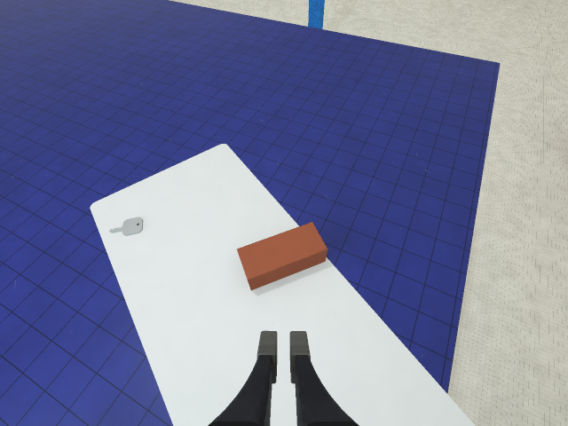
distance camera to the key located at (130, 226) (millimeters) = 417
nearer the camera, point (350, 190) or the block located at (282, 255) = block located at (282, 255)
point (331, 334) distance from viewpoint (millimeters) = 328
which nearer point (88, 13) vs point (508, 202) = point (88, 13)
